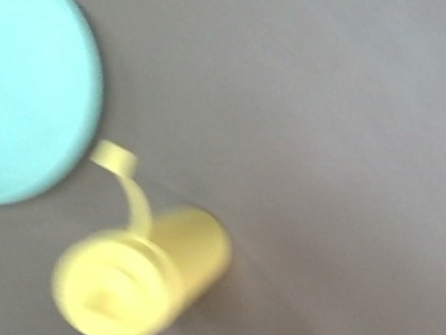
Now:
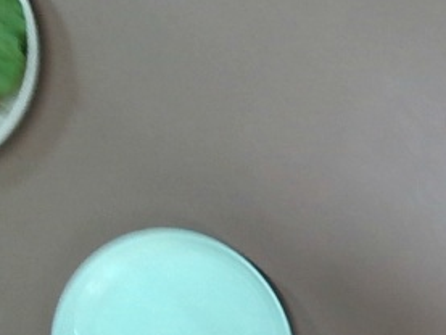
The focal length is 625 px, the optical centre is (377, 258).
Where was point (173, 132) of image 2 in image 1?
out of view
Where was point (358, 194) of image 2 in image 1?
out of view
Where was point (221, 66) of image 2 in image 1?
out of view
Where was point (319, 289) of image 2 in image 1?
[132, 21]
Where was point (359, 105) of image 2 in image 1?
out of view
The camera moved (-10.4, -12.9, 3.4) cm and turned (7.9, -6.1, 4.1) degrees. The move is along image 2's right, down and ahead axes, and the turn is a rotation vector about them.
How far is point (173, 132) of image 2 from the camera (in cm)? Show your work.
In image 1: out of view, so can't triangulate
Depth ≈ 50.0 cm
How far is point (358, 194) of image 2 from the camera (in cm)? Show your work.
In image 1: out of view, so can't triangulate
Depth ≈ 48.5 cm
